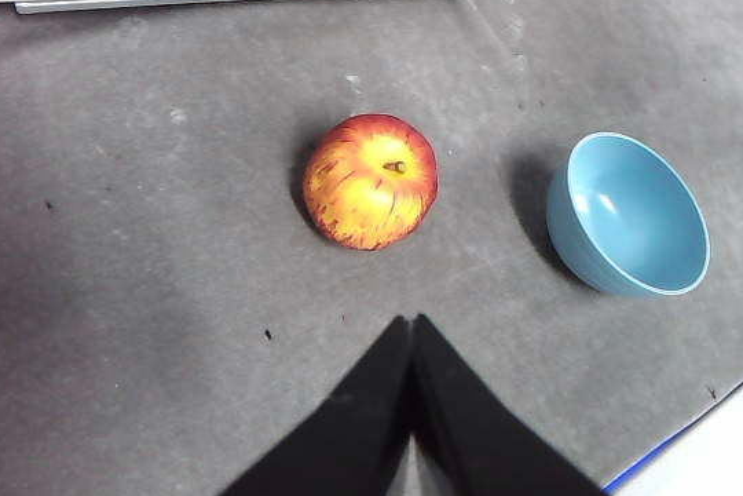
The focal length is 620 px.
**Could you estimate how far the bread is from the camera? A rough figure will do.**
I don't see any bread in this image.

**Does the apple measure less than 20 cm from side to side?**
Yep.

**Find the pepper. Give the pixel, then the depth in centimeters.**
I'd need a view that shows the pepper, and this one doesn't.

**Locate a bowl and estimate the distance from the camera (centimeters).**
(629,214), 48 cm

